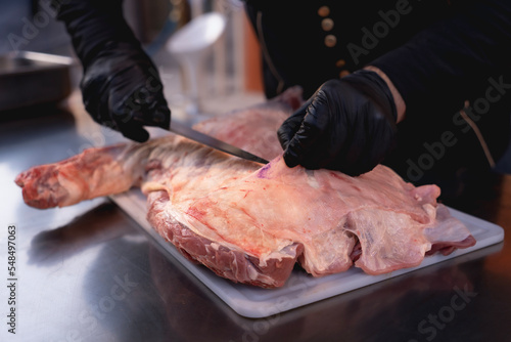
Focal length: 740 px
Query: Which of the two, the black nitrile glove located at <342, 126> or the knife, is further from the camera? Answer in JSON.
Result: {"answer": "knife"}
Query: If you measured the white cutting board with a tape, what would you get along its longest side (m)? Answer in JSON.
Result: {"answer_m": 0.389}
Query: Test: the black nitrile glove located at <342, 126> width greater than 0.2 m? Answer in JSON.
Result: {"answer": false}
